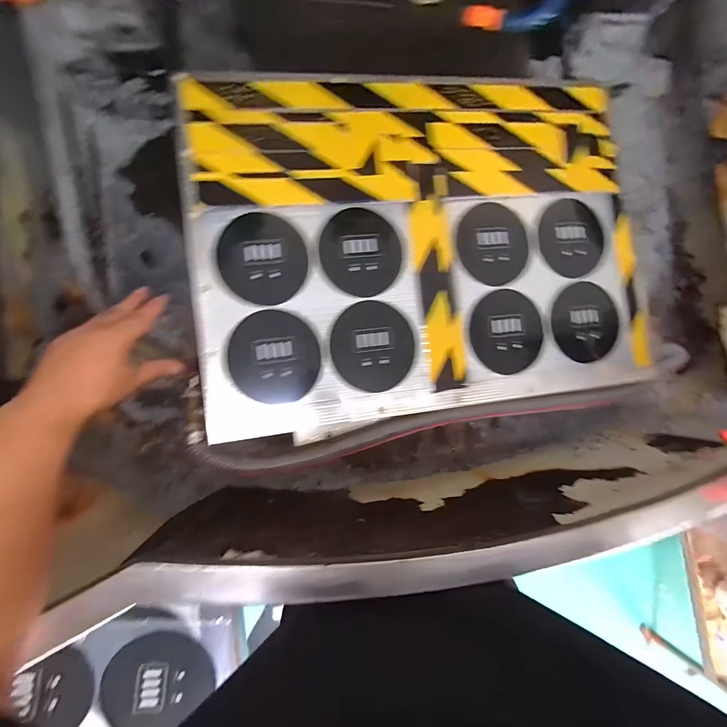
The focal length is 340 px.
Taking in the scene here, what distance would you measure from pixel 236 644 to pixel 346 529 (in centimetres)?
18.5

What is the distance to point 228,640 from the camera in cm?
41.3

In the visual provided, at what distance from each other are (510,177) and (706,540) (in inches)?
59.12

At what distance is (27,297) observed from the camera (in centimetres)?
54.8

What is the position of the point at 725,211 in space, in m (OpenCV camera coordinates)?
(0.673, -0.283, 0.634)

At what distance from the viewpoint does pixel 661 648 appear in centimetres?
129.3

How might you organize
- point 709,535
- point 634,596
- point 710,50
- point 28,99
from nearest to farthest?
point 28,99
point 710,50
point 709,535
point 634,596

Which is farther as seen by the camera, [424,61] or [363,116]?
[424,61]

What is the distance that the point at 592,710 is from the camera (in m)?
0.316

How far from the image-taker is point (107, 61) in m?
0.551

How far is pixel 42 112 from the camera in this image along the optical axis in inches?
22.32

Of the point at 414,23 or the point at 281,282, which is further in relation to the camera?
the point at 414,23

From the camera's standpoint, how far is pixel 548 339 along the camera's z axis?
51.9cm

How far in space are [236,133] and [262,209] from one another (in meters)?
0.116

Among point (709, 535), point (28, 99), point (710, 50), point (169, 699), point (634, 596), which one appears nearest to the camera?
point (169, 699)

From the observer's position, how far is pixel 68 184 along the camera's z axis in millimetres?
581

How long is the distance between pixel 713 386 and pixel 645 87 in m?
0.670

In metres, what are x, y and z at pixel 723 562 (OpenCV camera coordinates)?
(1.238, 0.683, 1.171)

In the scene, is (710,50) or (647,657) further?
(647,657)

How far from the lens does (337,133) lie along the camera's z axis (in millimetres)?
492

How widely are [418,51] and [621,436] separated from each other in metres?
0.832

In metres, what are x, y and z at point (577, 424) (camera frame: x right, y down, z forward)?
(0.434, 0.124, 0.691)

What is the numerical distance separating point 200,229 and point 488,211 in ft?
1.352
